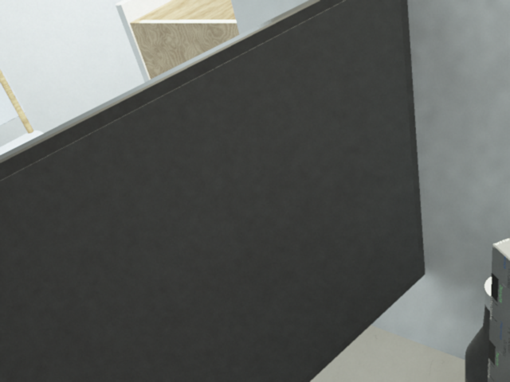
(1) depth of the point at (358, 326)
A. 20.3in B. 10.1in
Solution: A. 20.3in
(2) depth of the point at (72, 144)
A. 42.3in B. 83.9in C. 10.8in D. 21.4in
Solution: C. 10.8in
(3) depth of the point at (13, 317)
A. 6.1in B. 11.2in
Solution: B. 11.2in
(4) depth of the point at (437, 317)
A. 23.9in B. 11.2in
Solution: A. 23.9in
